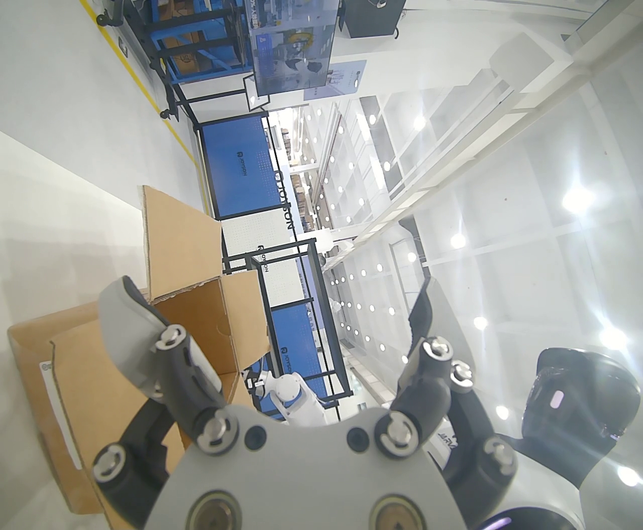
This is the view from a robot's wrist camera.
| measured distance the box seen at (181, 241) to the spot at (196, 83) | 12.3 feet. |
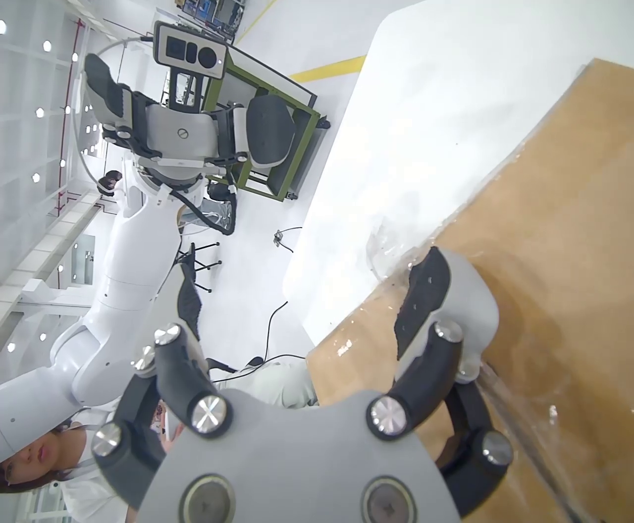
| measured distance the green-framed cart seen at (298, 156) to the spot at (250, 368) | 4.1 feet. |
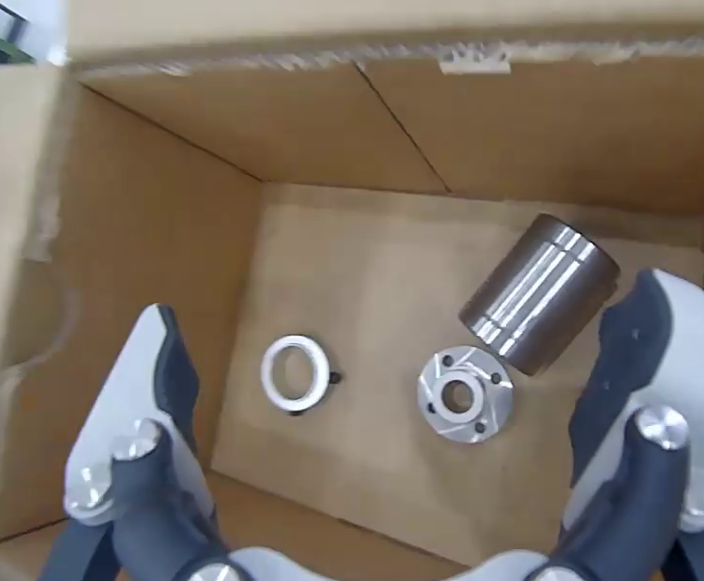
| measured distance the silver flange disc seen at (464, 396) to the spot at (221, 34) | 0.7 feet. |
